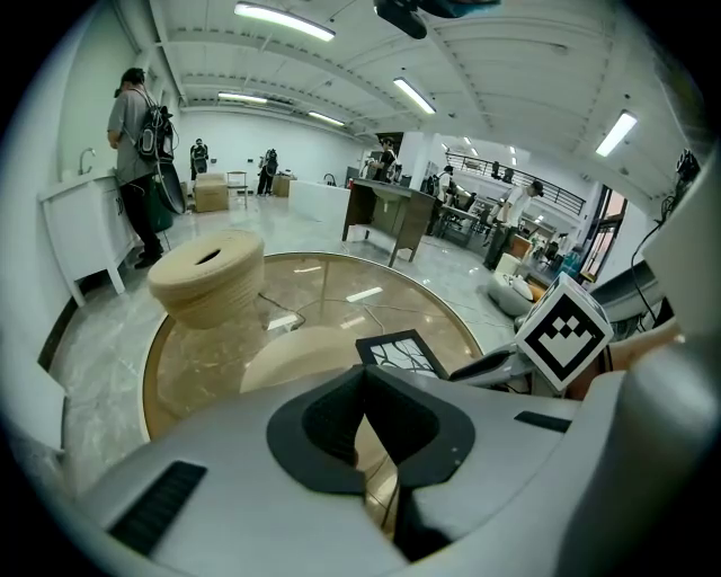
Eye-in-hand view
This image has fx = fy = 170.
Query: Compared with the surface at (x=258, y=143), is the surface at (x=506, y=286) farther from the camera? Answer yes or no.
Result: No
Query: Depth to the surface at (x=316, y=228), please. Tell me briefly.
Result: Depth: 7.8 feet.
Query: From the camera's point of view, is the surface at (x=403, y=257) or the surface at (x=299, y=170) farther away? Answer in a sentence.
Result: The surface at (x=299, y=170) sits farther back.
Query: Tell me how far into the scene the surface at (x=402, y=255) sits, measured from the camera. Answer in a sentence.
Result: It's roughly 7.1 feet from the lens.
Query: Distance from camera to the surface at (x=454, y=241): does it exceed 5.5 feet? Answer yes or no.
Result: Yes
